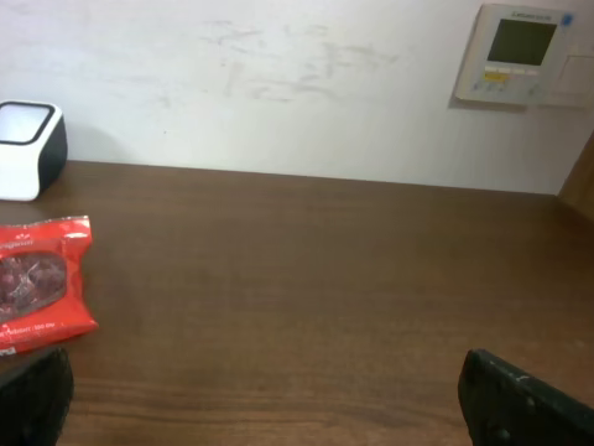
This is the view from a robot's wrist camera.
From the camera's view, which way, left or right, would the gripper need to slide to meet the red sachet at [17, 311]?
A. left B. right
A. left
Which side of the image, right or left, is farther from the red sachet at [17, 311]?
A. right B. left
A. right
